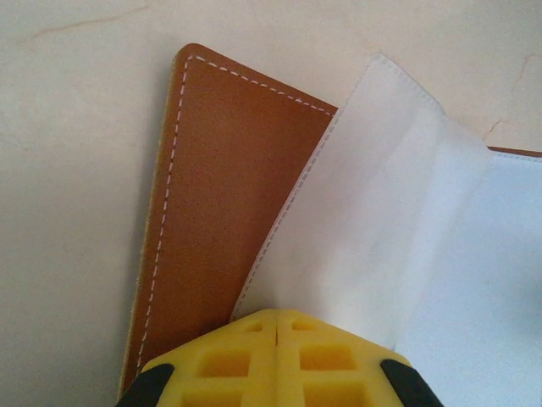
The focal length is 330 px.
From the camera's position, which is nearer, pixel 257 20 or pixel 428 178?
pixel 257 20

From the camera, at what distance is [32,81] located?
6.8 cm

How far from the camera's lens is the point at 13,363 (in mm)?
66

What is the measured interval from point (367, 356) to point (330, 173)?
0.159 ft

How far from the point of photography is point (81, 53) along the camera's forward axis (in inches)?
2.84

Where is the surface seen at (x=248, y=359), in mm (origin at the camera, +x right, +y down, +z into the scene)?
(-5, 33, 69)

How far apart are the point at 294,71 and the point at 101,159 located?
6.1 centimetres

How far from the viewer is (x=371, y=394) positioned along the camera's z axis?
0.179 ft

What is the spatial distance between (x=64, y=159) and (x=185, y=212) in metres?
0.027

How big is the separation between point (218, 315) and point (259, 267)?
1.6cm

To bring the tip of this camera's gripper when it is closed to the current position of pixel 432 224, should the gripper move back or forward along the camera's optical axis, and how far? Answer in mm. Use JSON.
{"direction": "forward", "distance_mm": 28}

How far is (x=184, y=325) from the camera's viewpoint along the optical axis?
7.8 cm

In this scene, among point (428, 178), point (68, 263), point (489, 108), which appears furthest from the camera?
point (489, 108)

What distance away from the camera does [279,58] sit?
0.099m

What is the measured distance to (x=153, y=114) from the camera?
0.080 meters

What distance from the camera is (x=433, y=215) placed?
121 mm

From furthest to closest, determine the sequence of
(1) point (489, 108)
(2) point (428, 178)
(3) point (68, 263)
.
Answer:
(1) point (489, 108) > (2) point (428, 178) > (3) point (68, 263)

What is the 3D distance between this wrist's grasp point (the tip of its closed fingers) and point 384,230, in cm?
4.6

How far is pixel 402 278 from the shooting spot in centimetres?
11.6

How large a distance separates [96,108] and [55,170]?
16mm

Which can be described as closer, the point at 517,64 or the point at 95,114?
the point at 95,114

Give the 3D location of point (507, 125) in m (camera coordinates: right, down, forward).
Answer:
(0.127, -0.042, 0.177)

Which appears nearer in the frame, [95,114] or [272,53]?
[95,114]

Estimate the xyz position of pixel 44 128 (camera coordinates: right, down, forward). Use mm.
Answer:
(-47, -15, 69)

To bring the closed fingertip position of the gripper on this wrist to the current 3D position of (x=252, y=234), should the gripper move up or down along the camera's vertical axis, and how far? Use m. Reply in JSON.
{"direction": "up", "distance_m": 0.027}

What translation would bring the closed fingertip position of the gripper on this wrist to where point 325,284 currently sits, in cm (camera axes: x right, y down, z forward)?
(1.4, -1.1, 0.2)
